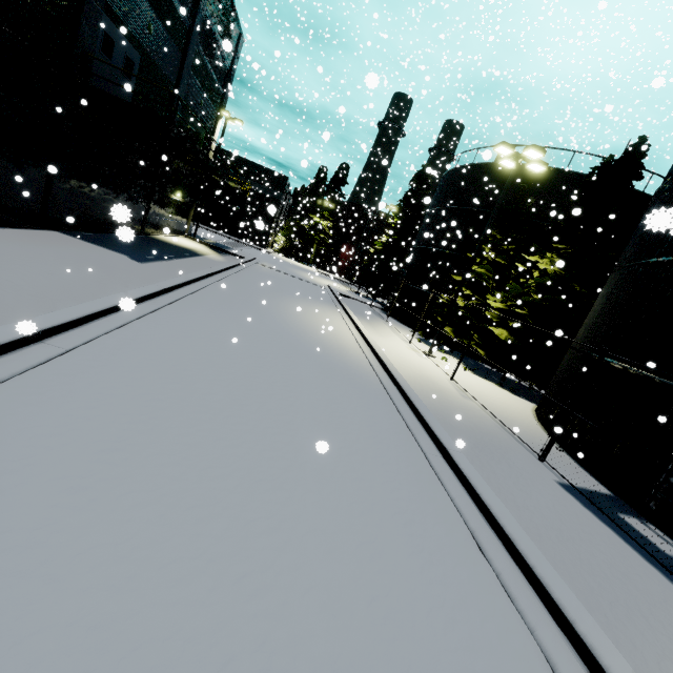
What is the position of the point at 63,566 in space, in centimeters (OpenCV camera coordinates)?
(-211, 178, 260)

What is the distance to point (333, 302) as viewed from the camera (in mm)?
23719

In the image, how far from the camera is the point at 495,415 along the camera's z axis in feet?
36.0

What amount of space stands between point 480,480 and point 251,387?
4504 mm

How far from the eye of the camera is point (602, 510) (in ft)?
22.3

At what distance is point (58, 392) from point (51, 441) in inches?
40.2

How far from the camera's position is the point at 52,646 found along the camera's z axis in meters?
2.15

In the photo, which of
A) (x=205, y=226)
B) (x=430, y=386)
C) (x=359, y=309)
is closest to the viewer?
(x=430, y=386)

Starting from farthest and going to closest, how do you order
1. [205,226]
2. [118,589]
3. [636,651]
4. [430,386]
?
1. [205,226]
2. [430,386]
3. [636,651]
4. [118,589]

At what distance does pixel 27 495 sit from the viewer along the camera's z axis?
118 inches

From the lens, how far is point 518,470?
749 centimetres

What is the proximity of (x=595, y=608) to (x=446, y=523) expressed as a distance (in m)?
2.20

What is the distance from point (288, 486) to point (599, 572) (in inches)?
200

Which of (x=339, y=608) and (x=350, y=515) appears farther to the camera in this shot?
(x=350, y=515)

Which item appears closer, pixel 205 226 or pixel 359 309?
pixel 359 309

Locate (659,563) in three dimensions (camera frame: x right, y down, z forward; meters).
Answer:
(5.46, 3.82, 5.68)

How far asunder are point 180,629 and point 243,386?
4296mm

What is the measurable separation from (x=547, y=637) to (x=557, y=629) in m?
0.26

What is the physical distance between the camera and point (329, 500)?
173 inches

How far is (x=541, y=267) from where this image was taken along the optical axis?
16281 mm

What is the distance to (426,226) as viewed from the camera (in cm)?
2711

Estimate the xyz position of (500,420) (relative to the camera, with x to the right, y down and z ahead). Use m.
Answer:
(4.99, 2.55, 10.27)

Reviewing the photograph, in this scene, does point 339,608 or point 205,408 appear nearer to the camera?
point 339,608
